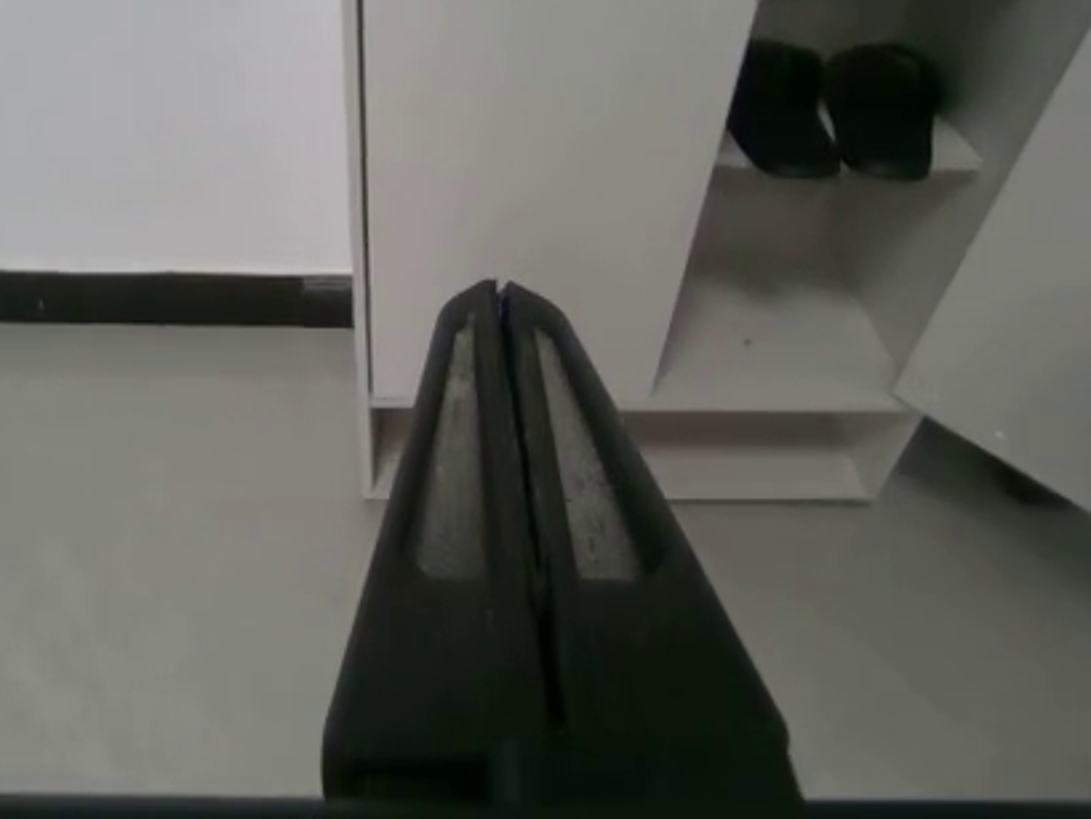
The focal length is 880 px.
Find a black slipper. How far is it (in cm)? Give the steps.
Pixel: (878, 76)
Edges: (828, 112), (934, 112)
Apparent size = 934 - 828 = 106 px
Real size ~ 8.3 cm
Depth = focal length * real size / apparent size = 880 * 8.3 / 106 = 68.9 cm
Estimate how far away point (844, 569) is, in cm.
83.6
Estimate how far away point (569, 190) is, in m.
0.62
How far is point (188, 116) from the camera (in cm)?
88.0
